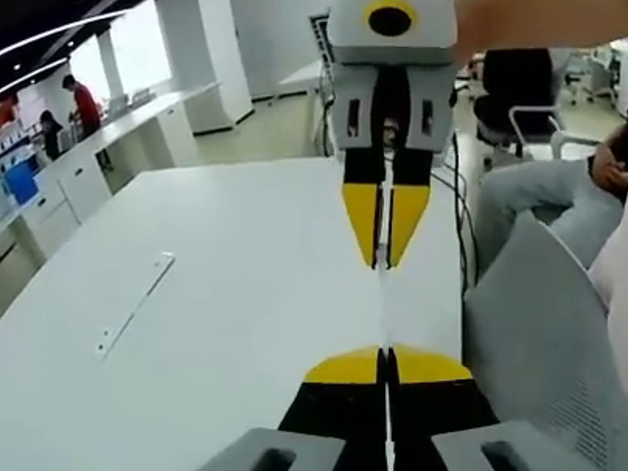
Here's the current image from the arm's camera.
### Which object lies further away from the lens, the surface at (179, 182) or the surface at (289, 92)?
surface at (289, 92)

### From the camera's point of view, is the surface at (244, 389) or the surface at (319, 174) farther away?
surface at (319, 174)

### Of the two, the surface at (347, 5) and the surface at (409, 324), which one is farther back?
surface at (409, 324)

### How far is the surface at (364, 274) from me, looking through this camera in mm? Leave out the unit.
524

